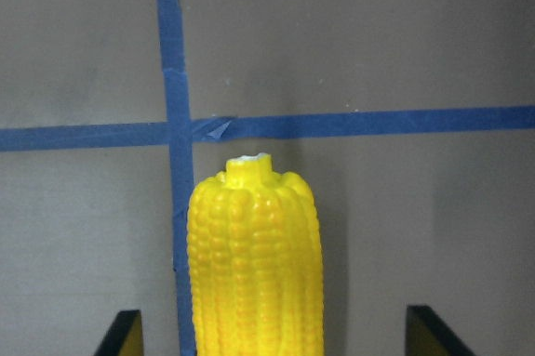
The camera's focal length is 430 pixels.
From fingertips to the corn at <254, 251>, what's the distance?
31 mm
